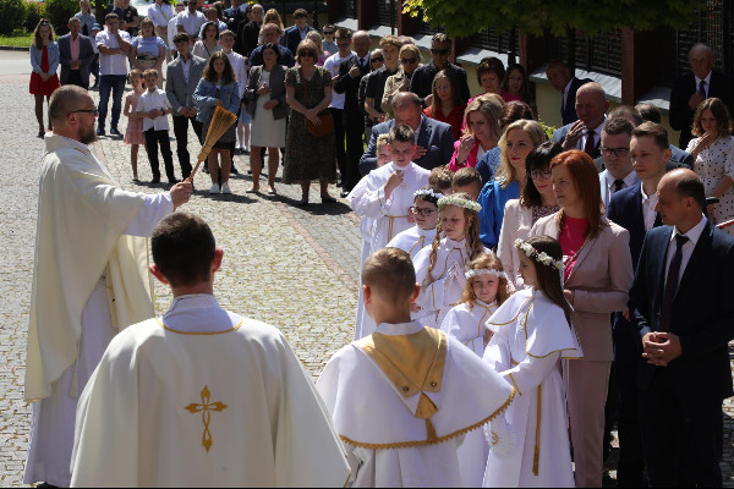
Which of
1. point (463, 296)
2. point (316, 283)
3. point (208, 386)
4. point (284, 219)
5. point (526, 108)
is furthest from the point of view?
point (284, 219)

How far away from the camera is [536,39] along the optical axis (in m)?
20.0

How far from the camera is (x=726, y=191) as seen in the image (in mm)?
10719

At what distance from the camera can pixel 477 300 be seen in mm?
7383

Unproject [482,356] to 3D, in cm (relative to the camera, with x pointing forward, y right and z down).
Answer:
(721, 64, 62)

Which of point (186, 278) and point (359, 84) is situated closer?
point (186, 278)

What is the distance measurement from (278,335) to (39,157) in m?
17.8

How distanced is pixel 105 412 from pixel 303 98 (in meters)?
12.8

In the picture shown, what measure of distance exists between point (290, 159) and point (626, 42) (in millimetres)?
4636

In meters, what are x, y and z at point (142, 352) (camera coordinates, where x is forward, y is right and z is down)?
(4.88, -0.84, 0.41)

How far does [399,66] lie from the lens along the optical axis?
15.8 m

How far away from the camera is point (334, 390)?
5730mm

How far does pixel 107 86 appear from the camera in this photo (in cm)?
2509

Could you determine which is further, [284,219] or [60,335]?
[284,219]

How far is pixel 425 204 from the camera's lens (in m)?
8.51

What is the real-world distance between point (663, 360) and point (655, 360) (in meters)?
0.06

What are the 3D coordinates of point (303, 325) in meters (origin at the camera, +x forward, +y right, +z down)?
(11.30, -0.55, 0.71)

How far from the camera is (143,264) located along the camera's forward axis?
7734 mm

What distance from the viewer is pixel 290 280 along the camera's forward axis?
13.2 meters

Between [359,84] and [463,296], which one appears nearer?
[463,296]

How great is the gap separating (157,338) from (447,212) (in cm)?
334

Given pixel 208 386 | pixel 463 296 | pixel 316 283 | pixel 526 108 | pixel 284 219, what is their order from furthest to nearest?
pixel 284 219 > pixel 316 283 > pixel 526 108 > pixel 463 296 > pixel 208 386

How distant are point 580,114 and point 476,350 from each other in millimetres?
3088
